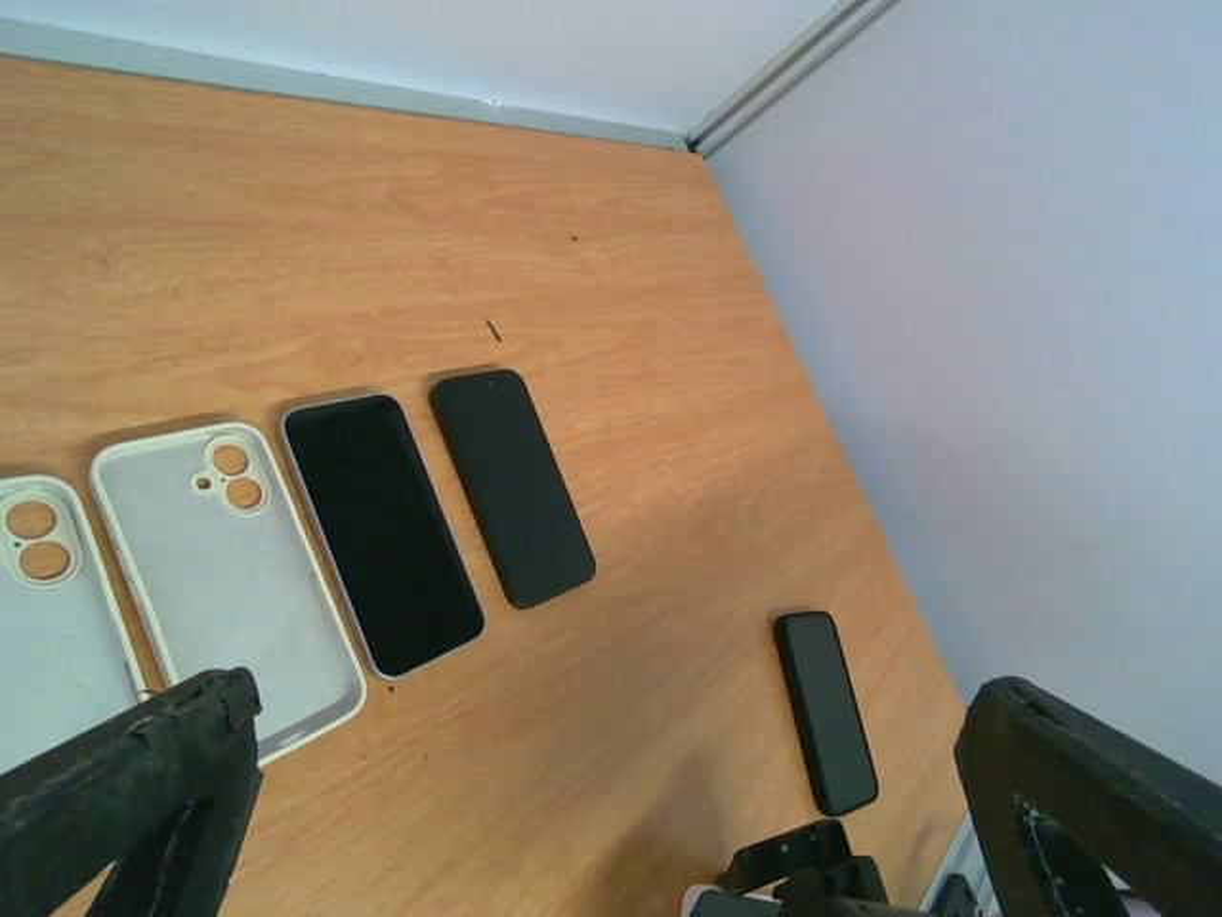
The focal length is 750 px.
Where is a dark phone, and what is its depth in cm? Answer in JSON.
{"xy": [842, 774], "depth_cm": 56.2}
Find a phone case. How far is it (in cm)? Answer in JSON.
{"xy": [222, 572], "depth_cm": 33.4}
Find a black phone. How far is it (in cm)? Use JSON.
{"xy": [388, 539], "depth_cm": 39.0}
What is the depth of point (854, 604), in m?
0.681
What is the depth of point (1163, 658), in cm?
68.1
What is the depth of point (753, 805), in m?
0.505
